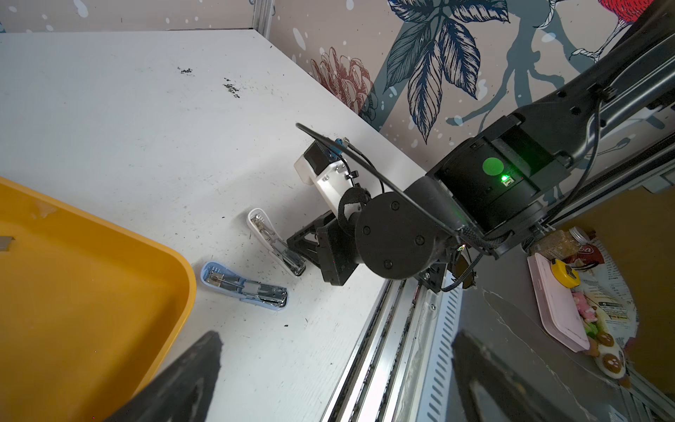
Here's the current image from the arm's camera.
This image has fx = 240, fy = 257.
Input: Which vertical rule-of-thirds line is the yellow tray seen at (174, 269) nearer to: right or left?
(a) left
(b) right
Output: (a)
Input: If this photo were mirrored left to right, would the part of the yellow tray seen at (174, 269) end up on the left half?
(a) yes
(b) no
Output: (b)
